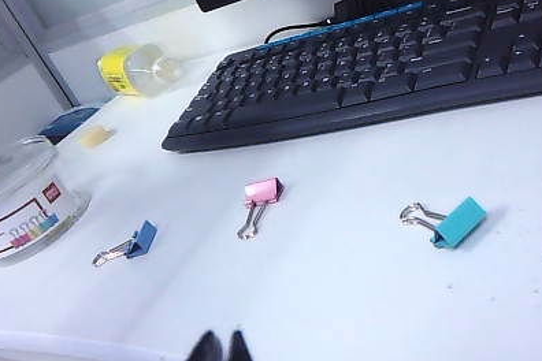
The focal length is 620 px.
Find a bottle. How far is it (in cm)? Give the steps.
Position in the image: (133, 69)
Opposite edges: (137, 46), (142, 95)
Size in pixels = sqrt((142 - 137)^2 + (95 - 46)^2) = 49 px
Real size ≈ 5.8 cm
Distance = focal length * real size / size in pixels = 620 * 5.8 / 49 = 73.4 cm
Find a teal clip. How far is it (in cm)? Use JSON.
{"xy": [456, 226], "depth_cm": 29.7}
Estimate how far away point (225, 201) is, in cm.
44.5
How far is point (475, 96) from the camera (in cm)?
39.2
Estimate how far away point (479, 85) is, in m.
0.391
